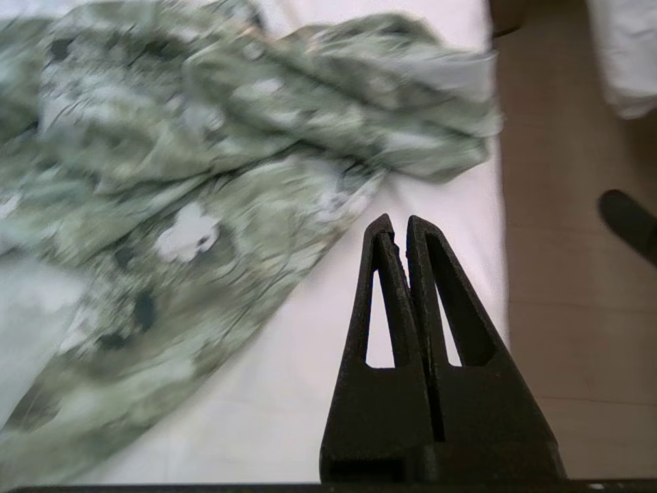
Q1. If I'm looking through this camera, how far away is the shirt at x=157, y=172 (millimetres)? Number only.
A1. 337

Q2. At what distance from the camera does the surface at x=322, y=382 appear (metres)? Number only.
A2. 0.288

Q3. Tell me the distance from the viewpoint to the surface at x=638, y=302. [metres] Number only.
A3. 0.929

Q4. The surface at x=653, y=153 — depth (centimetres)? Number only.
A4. 115.1

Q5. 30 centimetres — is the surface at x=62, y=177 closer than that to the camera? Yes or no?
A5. no

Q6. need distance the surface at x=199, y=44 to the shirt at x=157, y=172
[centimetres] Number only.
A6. 10.9

